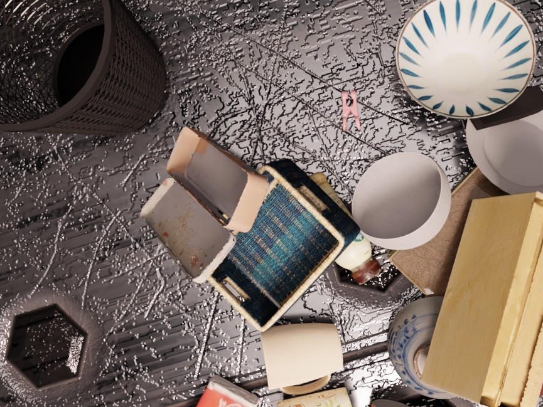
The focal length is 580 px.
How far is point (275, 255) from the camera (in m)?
0.725
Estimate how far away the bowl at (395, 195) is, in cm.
76.9
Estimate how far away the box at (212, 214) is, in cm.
74.1
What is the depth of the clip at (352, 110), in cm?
80.7
